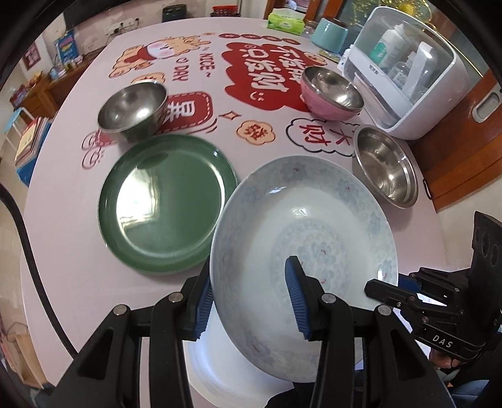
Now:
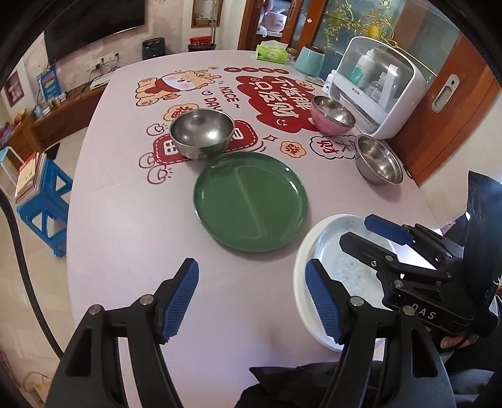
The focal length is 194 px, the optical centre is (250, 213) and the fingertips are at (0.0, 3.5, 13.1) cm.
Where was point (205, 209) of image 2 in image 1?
[108, 206]
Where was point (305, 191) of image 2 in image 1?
[234, 198]
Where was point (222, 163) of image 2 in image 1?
[146, 149]
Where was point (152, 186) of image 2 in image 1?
[82, 172]
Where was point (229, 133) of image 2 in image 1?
[156, 110]
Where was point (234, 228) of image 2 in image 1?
[130, 234]
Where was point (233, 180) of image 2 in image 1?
[150, 172]
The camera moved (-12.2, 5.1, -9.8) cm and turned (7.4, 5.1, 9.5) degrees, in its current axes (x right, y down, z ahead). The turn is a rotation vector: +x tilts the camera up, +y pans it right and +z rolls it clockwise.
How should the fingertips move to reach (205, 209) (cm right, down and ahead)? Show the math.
In image 1: (108, 206)
Lens distortion: too large to triangulate
Estimated depth ≈ 27.2 cm
Right of the camera = (x - centre x) × depth / focal length = (205 - 250) × 27.2 / 194 = -6.3 cm
Down from the camera = (y - centre y) × depth / focal length = (209 - 213) × 27.2 / 194 = -0.6 cm
Offset = (right, down, depth) - fingertips = (-6.3, -0.6, 27.2) - (0.0, 3.5, 13.1) = (-6.3, -4.1, 14.1) cm
Between the fingers? no
